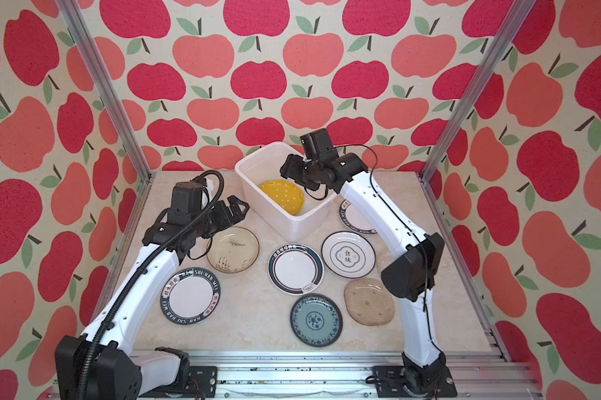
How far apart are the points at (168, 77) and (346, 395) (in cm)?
106.1
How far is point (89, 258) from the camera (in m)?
0.896
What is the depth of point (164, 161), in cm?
122.8
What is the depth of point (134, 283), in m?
0.473
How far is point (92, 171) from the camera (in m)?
0.911
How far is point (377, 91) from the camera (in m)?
1.002
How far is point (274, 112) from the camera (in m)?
1.058
